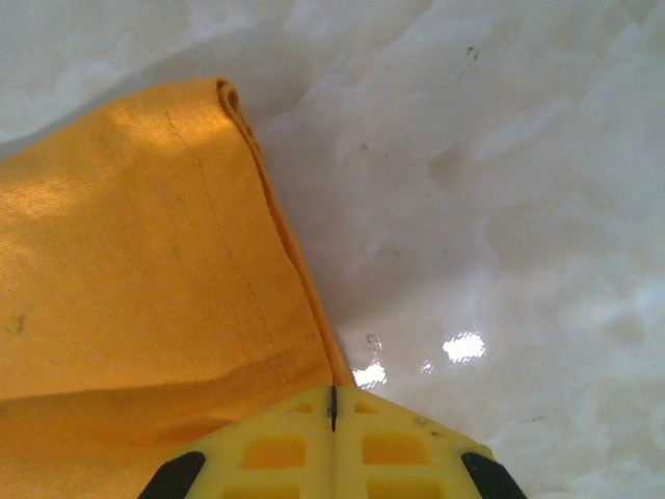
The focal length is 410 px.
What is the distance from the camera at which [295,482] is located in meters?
0.057

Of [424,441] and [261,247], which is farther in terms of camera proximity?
[261,247]

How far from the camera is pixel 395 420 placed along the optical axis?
73mm

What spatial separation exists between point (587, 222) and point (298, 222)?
0.284ft

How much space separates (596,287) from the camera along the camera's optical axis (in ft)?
0.413

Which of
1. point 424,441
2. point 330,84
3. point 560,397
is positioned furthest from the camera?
point 560,397

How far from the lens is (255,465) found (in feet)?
0.230

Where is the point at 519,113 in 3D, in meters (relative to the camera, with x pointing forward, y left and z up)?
(0.115, -0.053, 0.040)

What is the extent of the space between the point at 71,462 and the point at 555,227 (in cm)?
16.6

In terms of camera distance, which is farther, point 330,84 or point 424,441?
point 330,84

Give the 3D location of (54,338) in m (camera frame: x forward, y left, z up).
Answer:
(0.121, 0.083, -0.025)

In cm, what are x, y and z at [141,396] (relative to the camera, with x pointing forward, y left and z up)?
(12.6, 5.9, -4.4)

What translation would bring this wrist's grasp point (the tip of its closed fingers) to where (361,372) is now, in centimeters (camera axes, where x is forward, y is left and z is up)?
(3.8, -0.8, -0.3)

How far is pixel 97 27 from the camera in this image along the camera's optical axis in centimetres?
10.9

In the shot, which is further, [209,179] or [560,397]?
[560,397]

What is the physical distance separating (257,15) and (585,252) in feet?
0.385

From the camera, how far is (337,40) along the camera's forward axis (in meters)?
0.111

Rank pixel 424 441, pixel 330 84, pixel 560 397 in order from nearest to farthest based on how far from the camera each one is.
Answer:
pixel 424 441 < pixel 330 84 < pixel 560 397

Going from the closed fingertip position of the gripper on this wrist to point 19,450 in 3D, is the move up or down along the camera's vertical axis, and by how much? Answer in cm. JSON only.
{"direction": "down", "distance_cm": 2.5}

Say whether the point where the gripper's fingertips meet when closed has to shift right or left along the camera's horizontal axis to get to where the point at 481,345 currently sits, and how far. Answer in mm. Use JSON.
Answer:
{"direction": "right", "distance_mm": 47}

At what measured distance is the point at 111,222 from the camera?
116mm

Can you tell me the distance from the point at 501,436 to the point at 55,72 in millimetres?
175

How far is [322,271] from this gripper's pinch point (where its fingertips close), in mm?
43

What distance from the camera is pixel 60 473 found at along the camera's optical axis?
4.95 inches

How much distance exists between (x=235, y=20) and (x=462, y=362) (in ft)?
0.397

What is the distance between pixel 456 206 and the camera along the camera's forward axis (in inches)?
4.74
